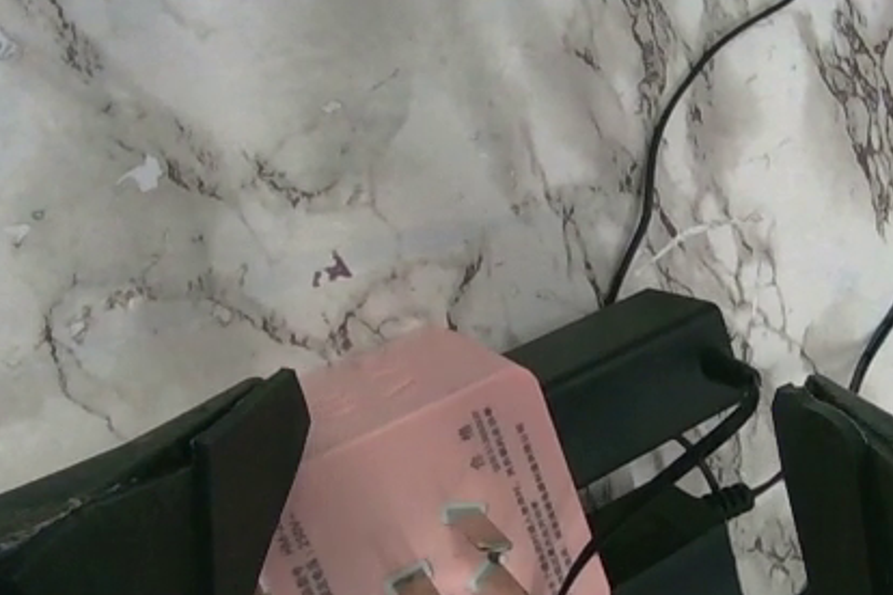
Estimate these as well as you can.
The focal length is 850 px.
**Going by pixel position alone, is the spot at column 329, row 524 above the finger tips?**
No

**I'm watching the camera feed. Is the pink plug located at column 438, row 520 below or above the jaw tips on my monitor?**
Below

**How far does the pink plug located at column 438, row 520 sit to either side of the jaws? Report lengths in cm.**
Left 1.9 cm

